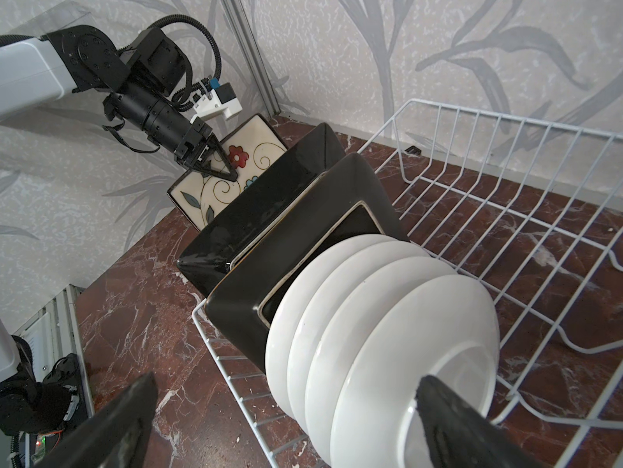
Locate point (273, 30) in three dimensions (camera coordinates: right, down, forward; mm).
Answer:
(-93, -450, 617)

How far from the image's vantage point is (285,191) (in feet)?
0.890

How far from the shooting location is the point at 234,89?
72.1cm

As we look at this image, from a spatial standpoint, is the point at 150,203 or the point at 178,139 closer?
the point at 178,139

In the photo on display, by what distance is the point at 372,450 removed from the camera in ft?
0.593

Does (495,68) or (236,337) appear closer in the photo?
(236,337)

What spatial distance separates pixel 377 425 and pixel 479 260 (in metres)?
0.289

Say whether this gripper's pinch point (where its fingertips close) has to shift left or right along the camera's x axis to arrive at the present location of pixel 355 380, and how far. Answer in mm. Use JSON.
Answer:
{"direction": "right", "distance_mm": 40}

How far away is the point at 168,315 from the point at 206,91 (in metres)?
0.380

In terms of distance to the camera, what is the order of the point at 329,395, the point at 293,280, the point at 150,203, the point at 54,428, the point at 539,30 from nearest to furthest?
the point at 329,395 < the point at 293,280 < the point at 539,30 < the point at 54,428 < the point at 150,203

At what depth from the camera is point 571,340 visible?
314 mm

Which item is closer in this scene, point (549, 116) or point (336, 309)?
point (336, 309)

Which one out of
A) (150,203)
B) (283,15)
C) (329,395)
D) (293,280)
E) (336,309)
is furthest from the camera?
(150,203)

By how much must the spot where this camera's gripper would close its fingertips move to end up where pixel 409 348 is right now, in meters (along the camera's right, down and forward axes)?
(0.076, 0.021, 0.092)

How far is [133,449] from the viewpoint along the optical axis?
0.245 feet

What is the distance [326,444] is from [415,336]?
0.308ft

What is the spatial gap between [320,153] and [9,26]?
0.593 meters

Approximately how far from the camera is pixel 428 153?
55.0 cm

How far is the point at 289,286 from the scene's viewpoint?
0.223 m

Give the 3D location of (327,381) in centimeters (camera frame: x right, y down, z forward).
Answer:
(1.0, 9.7, 18.6)

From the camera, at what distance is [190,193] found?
42.3 centimetres

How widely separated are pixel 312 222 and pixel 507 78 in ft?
1.217

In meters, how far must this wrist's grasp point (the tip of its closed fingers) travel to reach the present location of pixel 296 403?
0.128

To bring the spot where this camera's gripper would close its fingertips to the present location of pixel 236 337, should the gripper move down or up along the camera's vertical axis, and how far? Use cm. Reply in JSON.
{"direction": "down", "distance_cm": 3.3}

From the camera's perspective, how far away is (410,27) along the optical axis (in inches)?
16.99

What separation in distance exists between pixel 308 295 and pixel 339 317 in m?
0.030

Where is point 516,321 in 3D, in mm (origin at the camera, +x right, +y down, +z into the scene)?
(233, 95, 331)
